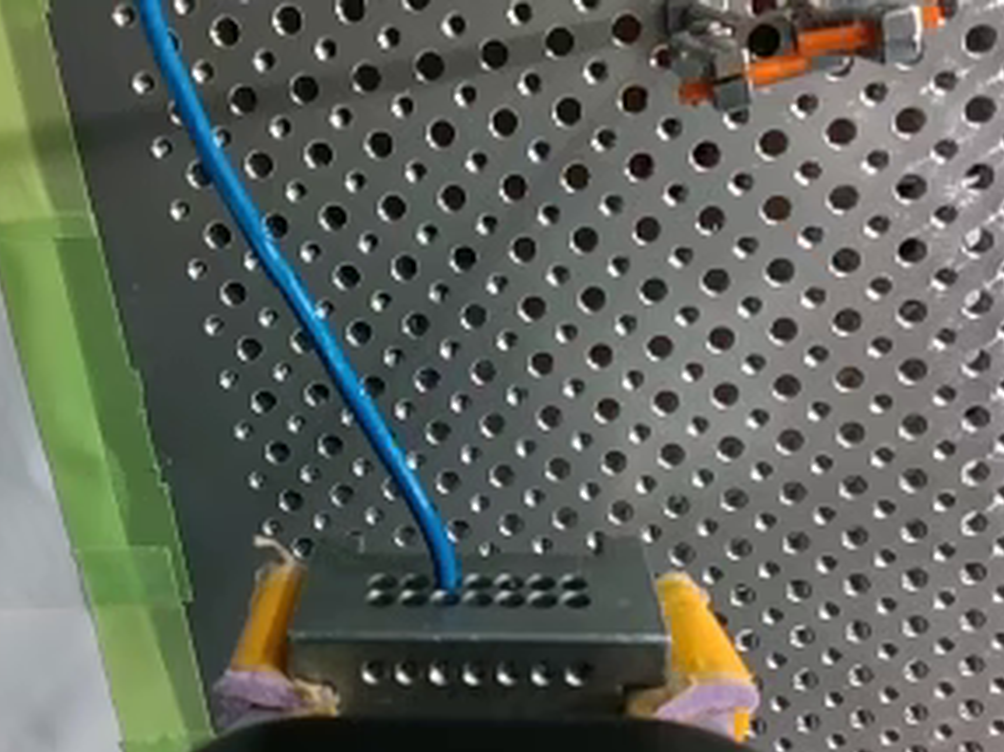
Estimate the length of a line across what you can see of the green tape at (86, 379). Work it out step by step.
Actual size ≈ 4.0 cm
Edges: (30, 394), (132, 368)
Size in the image = √((132 - 30)² + (394 - 368)²) = 105 px
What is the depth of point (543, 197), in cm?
33.6
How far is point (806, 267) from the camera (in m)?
0.338
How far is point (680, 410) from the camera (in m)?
0.361
